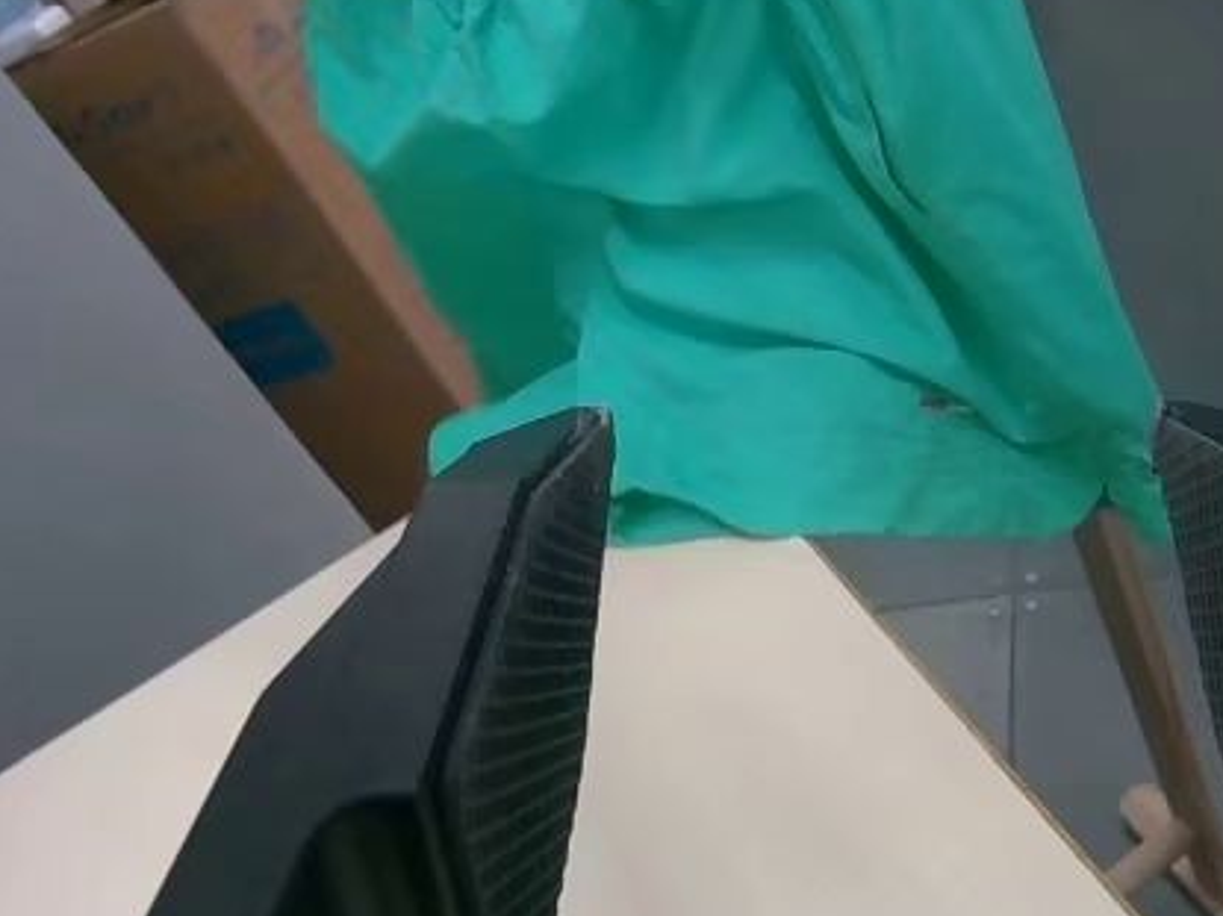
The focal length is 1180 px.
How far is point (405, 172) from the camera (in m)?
0.42
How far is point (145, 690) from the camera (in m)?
0.52
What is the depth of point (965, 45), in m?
0.38
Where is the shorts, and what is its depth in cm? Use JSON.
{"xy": [735, 192], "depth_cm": 42.4}
